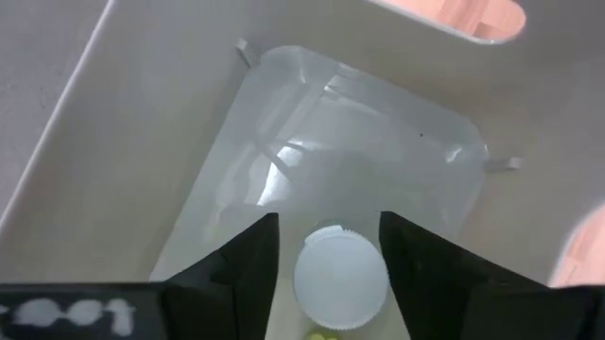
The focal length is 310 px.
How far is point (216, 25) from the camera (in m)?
0.112
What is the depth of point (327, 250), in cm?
8.1
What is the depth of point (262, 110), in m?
0.147
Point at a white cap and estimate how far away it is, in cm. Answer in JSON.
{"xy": [341, 275], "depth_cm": 8.0}
